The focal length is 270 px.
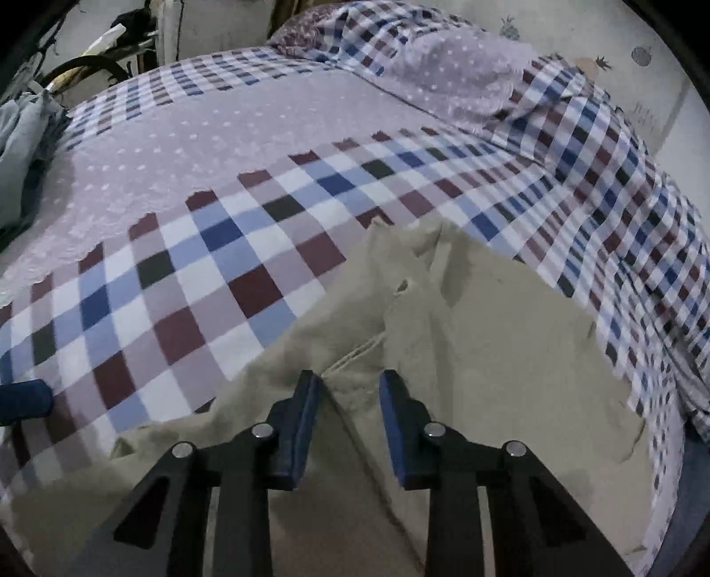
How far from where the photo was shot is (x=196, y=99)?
33.3 centimetres

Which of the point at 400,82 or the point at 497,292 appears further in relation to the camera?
the point at 400,82

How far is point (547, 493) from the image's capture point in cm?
4.4

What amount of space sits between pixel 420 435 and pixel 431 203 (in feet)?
0.92

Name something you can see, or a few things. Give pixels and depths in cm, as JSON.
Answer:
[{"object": "checked bedspread", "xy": [249, 248], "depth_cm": 21.4}, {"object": "drawstring", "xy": [355, 352], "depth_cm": 16.6}, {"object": "khaki garment", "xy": [479, 346], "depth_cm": 16.7}]

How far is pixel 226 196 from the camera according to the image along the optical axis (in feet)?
0.78

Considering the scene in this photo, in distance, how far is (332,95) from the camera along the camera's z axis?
0.41 m

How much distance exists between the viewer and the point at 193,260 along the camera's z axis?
0.643ft

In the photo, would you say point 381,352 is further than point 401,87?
No

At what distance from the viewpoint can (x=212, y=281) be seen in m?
0.19

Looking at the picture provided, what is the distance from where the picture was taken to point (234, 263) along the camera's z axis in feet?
0.67

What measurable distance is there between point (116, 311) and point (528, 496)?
0.26m

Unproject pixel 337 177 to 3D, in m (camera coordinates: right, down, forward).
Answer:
(-0.015, -0.144, 0.279)

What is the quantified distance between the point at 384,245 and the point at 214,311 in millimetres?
136

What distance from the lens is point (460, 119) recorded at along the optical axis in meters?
0.39

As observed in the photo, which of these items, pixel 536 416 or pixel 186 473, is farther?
pixel 536 416

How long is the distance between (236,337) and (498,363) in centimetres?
18.0

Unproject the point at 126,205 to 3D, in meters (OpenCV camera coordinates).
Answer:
(-0.242, -0.110, 0.205)
